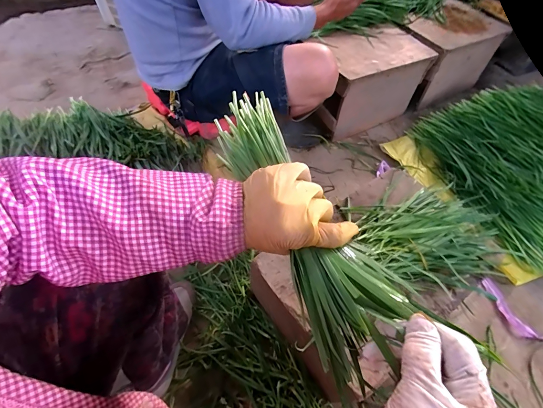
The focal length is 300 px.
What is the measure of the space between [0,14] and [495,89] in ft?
7.660

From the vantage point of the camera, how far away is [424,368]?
0.604 feet

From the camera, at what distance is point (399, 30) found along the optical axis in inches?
41.57

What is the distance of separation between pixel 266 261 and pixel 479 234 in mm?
437

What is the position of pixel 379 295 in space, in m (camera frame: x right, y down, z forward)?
(0.086, 0.072, 0.237)

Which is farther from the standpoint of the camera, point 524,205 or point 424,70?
point 424,70

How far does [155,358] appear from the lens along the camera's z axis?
51.0 centimetres

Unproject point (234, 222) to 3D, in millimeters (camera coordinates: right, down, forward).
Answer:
(-35, 17, 284)

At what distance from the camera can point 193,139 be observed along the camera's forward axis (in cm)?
100.0

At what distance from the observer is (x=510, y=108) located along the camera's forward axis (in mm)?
1013

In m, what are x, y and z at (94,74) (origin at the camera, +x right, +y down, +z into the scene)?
(-0.728, -0.531, 1.226)

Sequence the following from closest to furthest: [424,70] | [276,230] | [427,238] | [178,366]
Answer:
[276,230] < [427,238] < [178,366] < [424,70]

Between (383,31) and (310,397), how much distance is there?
44.14 inches

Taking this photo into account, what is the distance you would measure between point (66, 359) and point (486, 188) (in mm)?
1032

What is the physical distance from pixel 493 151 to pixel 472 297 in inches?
17.89

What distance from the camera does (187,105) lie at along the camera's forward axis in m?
0.816

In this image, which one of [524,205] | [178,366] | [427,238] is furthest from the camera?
[524,205]

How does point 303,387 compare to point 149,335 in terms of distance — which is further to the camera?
point 303,387

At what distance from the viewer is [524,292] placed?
76.9cm

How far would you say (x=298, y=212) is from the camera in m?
0.266

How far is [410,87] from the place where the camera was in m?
1.040

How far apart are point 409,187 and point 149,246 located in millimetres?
603

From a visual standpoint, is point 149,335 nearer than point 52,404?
No
